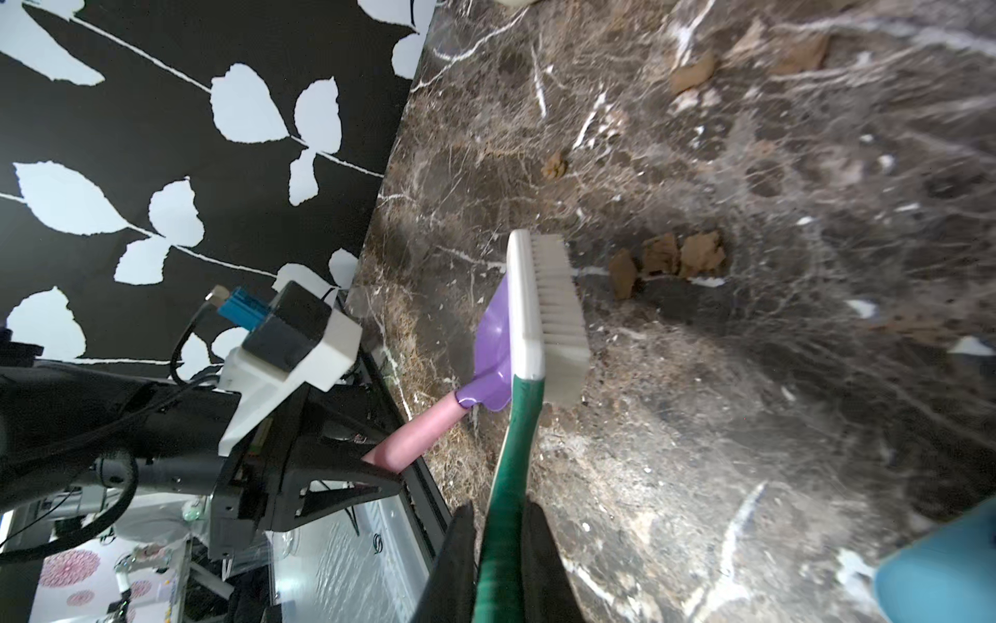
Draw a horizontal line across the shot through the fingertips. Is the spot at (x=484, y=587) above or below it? below
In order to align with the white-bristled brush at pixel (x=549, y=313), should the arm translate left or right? right
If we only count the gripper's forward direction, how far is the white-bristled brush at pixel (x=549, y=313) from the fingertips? 6.2cm
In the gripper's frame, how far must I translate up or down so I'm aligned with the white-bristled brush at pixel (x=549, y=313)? 2.8cm up
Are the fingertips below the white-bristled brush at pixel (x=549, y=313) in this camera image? yes
